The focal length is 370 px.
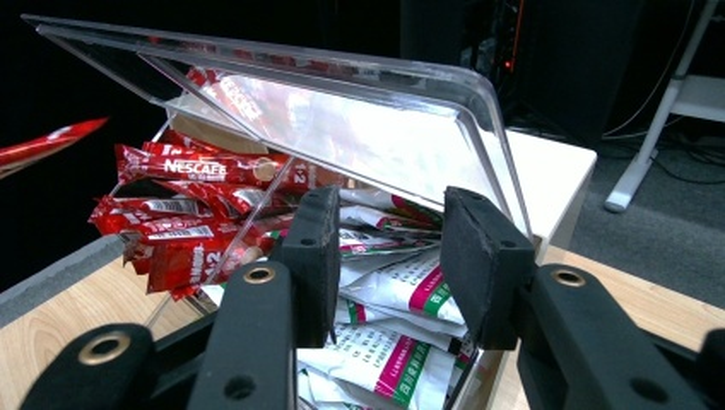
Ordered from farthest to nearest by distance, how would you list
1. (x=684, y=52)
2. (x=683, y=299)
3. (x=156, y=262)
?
(x=684, y=52)
(x=683, y=299)
(x=156, y=262)

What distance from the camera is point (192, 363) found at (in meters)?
0.07

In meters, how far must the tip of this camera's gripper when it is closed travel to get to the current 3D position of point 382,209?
0.08

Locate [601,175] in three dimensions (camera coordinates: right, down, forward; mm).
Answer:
(1007, -125, 1555)

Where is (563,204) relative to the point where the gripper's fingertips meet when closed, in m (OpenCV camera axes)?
(0.065, -0.007, 0.023)

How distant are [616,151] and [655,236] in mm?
555

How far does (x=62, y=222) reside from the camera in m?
0.88

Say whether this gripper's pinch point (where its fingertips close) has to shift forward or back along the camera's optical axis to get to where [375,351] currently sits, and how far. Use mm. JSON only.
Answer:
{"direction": "forward", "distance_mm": 41}

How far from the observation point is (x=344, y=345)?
0.15 m

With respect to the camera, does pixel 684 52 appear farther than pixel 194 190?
Yes

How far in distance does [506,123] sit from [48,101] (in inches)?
72.24

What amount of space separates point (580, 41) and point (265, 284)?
173.9 centimetres

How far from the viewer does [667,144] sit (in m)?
1.67

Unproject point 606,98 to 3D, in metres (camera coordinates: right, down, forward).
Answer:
(0.898, -0.392, 1.356)

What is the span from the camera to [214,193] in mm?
202

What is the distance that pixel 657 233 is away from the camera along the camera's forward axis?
50.28 inches

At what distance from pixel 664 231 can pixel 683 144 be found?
645mm

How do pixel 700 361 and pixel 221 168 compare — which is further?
pixel 221 168

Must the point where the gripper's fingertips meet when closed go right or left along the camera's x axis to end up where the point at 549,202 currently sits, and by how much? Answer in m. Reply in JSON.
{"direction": "right", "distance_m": 0.061}

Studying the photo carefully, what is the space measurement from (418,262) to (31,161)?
0.702 feet

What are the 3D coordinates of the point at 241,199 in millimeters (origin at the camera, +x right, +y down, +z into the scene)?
(-62, -3, 193)

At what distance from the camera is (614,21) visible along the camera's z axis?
125.5 centimetres

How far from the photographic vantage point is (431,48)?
1.36 m

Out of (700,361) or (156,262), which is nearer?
(700,361)

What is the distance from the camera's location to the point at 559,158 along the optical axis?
159 mm

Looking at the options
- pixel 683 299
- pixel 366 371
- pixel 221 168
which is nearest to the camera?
pixel 366 371

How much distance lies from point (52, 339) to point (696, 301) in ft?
2.29
